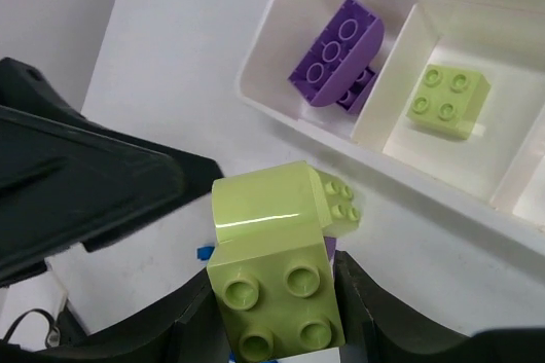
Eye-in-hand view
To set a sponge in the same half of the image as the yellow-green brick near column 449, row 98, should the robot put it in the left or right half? right
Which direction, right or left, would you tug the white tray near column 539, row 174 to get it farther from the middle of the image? right
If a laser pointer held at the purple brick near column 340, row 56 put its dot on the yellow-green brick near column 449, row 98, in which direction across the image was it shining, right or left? right
